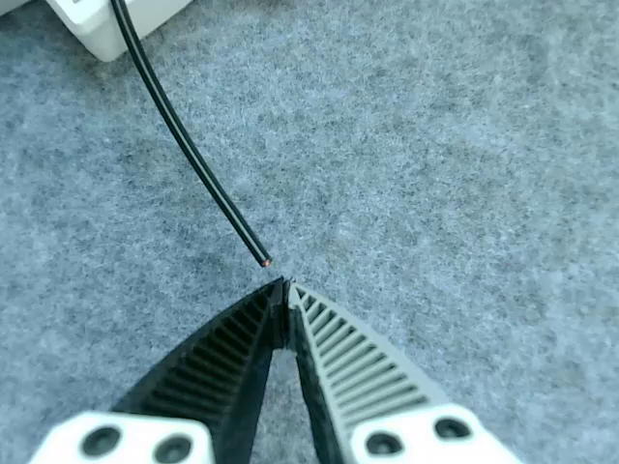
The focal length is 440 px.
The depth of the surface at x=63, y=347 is 5.8 in.
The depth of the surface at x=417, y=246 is 6.0 in.
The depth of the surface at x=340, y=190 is 6.1 in.
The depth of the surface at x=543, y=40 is 6.4 in.
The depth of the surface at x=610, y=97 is 6.3 in.
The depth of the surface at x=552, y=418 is 5.7 in.
